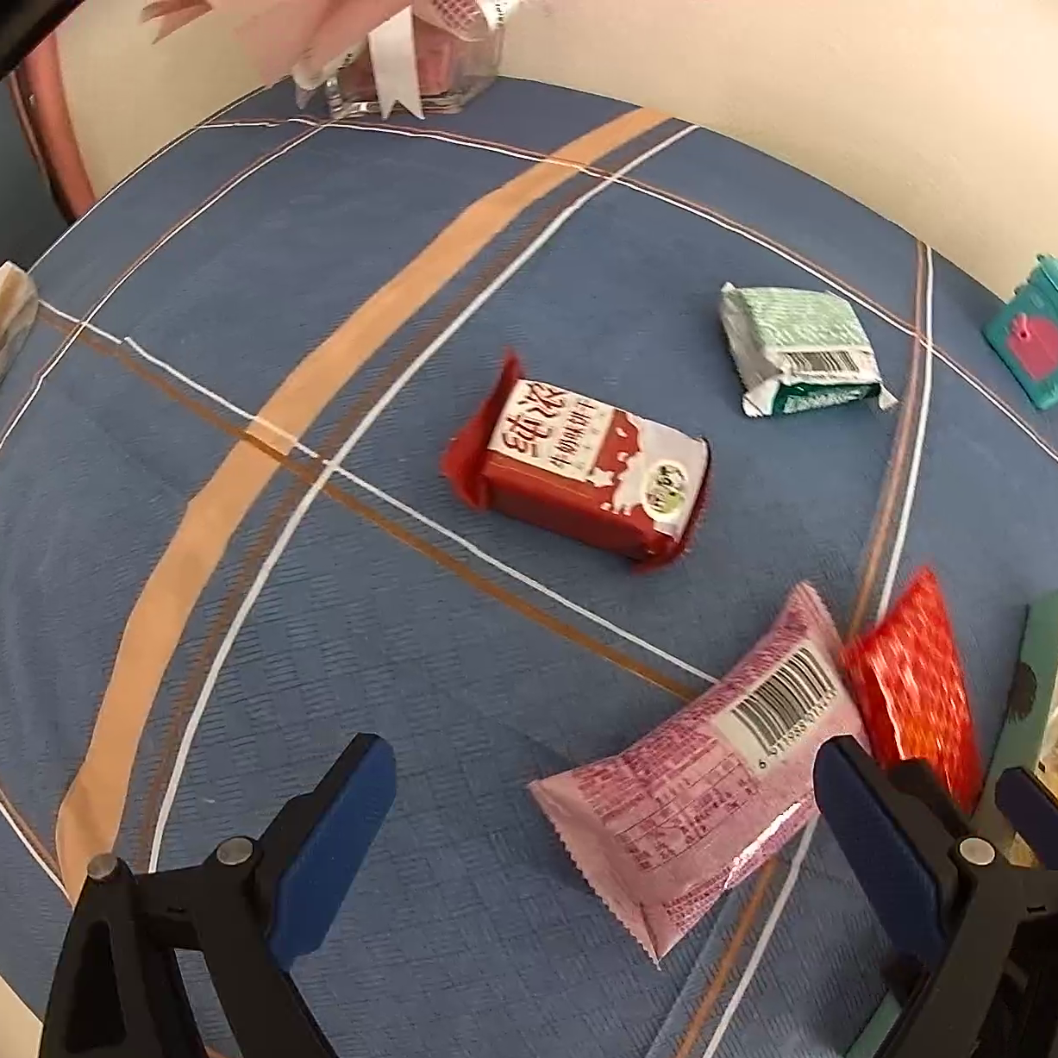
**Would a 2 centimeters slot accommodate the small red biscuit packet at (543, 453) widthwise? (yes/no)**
No.

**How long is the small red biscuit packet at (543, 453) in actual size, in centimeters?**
Somewhere around 7.4 centimeters.

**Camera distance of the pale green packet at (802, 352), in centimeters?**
It's 18.2 centimeters away.

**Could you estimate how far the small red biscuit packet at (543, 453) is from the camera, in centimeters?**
About 15.1 centimeters.

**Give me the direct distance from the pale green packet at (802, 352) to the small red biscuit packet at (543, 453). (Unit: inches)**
My estimate is 4.5 inches.

